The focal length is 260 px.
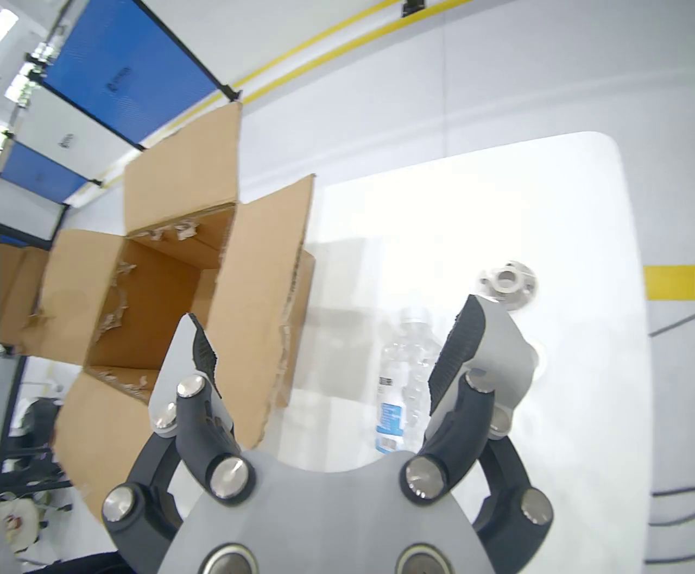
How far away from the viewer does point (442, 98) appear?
44.38 inches

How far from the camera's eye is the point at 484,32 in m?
1.121

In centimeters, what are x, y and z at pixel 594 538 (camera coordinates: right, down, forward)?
(21.3, 20.7, 18.9)

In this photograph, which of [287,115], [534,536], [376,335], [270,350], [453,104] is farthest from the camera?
[287,115]

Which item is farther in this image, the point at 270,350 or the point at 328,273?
the point at 328,273

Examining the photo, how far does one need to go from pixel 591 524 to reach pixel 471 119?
1245mm

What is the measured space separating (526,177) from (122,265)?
2.044ft

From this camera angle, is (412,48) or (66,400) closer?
(66,400)

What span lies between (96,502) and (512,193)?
57.4 cm

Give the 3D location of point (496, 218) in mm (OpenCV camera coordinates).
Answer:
(189, -81, 307)

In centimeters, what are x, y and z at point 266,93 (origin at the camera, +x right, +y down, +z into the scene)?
(-54.1, -145.6, 191.1)

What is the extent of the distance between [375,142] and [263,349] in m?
1.281

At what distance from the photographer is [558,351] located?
0.244m

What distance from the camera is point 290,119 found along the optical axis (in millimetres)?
1644

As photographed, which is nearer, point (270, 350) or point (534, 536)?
point (534, 536)

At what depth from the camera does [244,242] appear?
26.7 centimetres

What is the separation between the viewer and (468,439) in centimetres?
6.5

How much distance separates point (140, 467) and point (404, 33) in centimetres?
205.9

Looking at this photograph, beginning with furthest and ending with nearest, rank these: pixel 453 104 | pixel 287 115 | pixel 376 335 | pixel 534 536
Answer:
pixel 287 115, pixel 453 104, pixel 376 335, pixel 534 536

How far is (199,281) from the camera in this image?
572 millimetres

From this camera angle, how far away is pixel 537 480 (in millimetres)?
223

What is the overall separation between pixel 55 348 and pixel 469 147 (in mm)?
1291

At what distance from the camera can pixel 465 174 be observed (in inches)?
13.42
